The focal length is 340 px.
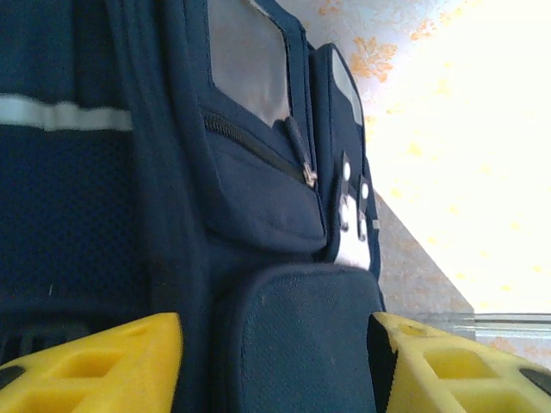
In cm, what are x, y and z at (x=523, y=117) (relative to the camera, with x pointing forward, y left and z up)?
(36.8, -27.7, 9.9)

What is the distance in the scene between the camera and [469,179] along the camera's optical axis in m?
0.460

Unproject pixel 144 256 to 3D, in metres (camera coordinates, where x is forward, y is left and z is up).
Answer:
(0.101, 0.038, -0.015)

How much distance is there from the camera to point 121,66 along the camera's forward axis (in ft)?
0.347

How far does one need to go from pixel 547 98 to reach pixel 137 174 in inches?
16.42

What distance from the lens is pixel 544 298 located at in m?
0.657

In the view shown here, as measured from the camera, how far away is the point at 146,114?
0.106m

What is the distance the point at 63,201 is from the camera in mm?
100

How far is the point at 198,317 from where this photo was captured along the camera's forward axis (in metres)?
0.102

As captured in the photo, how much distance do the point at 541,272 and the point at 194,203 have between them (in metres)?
0.702

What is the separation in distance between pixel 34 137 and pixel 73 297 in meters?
0.049

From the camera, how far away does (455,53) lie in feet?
1.096

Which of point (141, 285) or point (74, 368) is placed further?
point (141, 285)

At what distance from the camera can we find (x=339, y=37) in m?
0.351

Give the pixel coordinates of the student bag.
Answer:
(258, 197)

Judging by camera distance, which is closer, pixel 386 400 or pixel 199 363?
pixel 386 400

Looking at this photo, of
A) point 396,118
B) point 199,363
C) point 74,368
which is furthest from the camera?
point 396,118

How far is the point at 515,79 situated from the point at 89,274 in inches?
16.19
